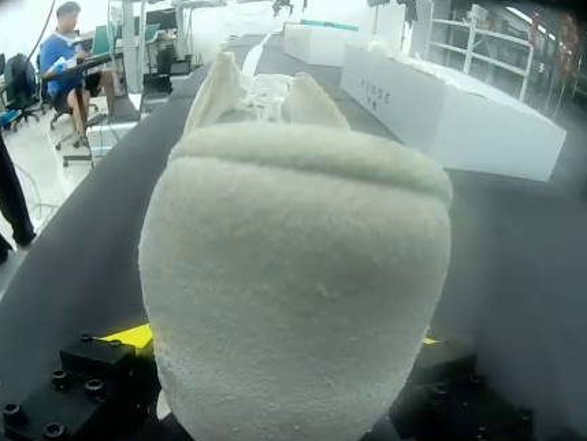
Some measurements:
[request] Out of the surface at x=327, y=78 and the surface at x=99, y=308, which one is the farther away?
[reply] the surface at x=327, y=78
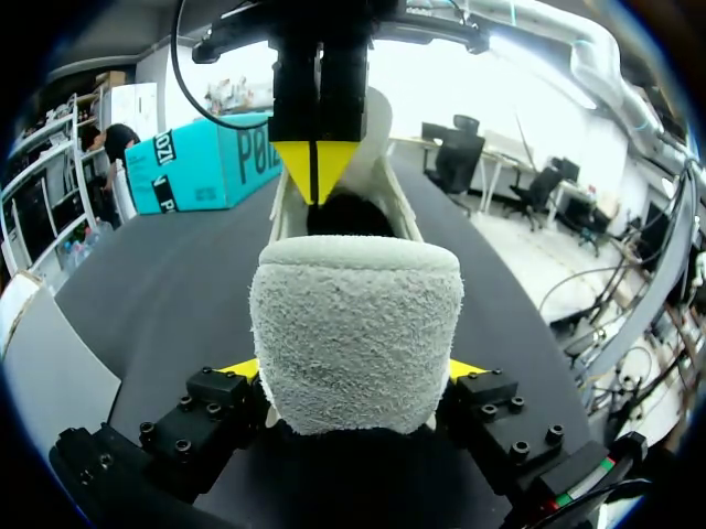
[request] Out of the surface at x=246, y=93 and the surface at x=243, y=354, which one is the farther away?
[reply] the surface at x=246, y=93
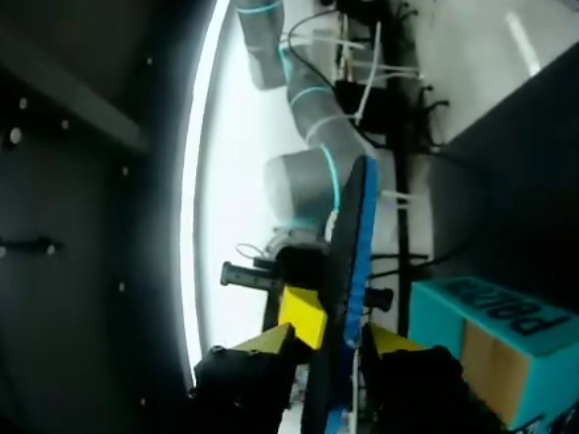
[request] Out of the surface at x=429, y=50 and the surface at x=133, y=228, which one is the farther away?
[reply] the surface at x=133, y=228
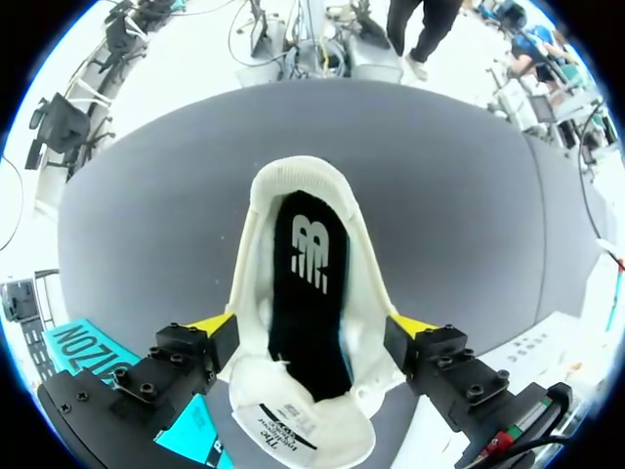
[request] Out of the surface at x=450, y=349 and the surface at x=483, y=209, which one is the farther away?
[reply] the surface at x=483, y=209
